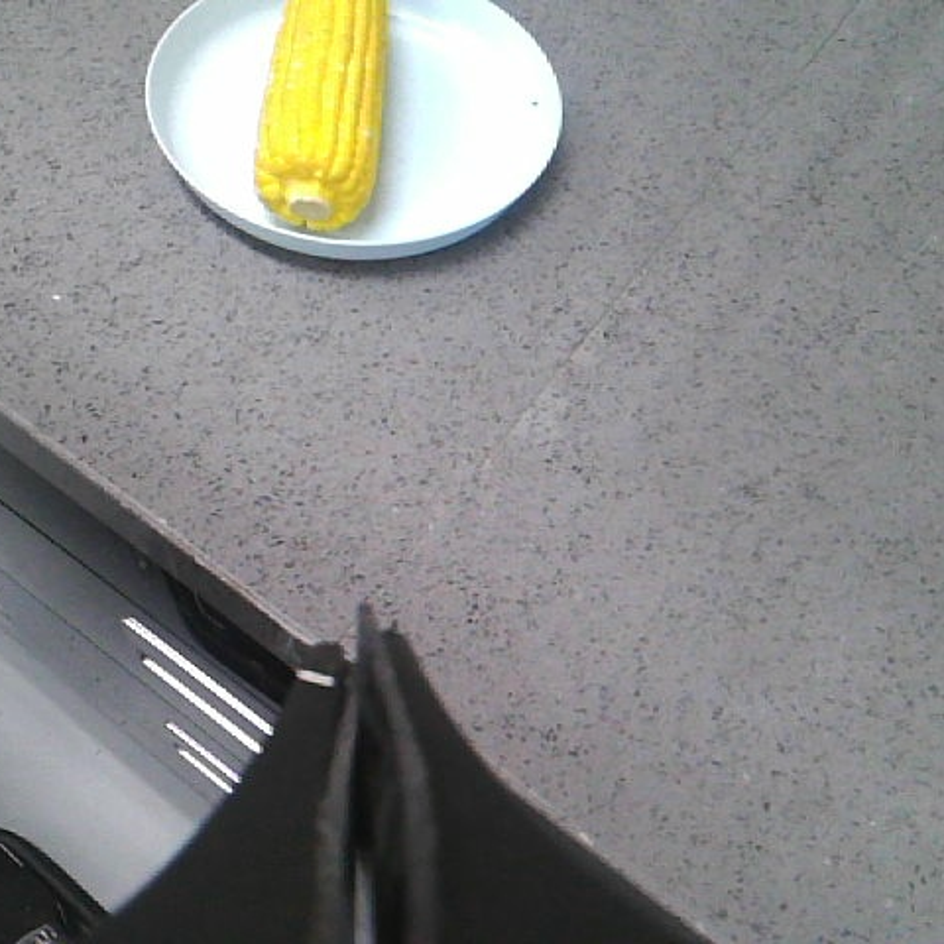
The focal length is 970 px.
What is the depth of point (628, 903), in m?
0.065
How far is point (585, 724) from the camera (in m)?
0.311
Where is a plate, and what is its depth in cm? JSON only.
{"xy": [474, 109], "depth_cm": 45.1}
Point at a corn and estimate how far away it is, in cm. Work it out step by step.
Pixel: (317, 156)
Opposite edges: (263, 109), (381, 117)
Apparent size = sqrt((381 - 263)^2 + (117 - 109)^2) = 118 px
Real size: about 4.8 cm
Distance = focal length * real size / apparent size = 970 * 4.8 / 118 = 39.5 cm
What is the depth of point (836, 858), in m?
0.295
